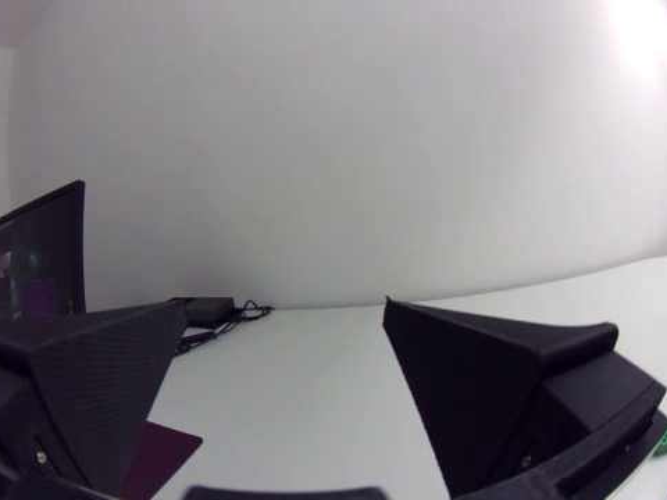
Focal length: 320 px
- Quick one: depth of the surface at (384, 124)?
- 70.2 centimetres
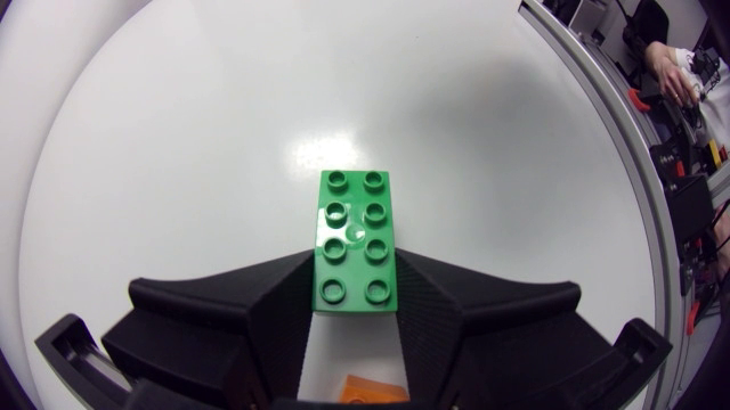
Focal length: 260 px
- Quick one: depth of the surface at (300, 205)?
- 14.9 centimetres
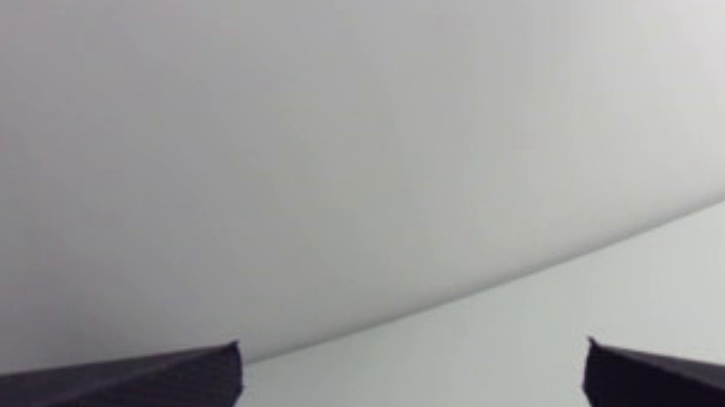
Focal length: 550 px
- Quick one: depth of the surface at (585, 170)?
- 75.0 centimetres
